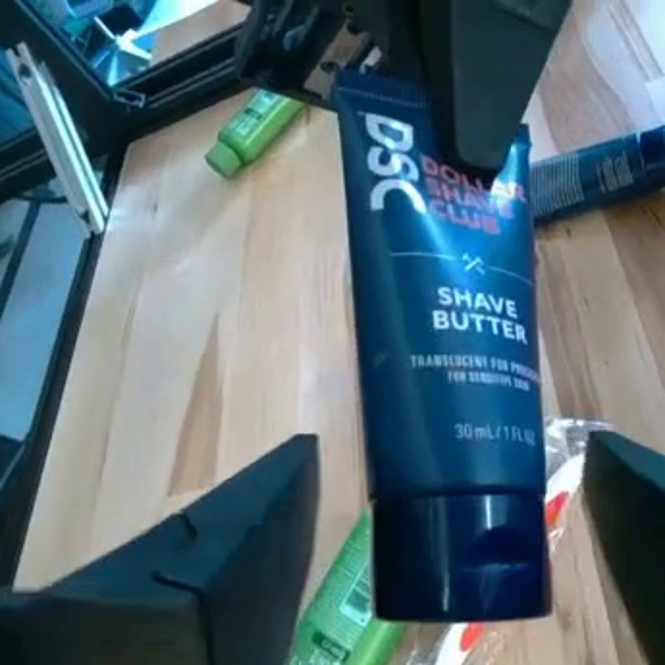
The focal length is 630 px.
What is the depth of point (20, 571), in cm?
34.8
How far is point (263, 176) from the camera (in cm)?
44.9
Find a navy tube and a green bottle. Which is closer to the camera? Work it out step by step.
Navy tube: at (440, 224), depth: about 11.7 cm
Green bottle: at (345, 642), depth: about 23.3 cm
Compare the depths: 11.7 < 23.3
Closer to the camera: navy tube
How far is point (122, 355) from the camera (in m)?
0.409
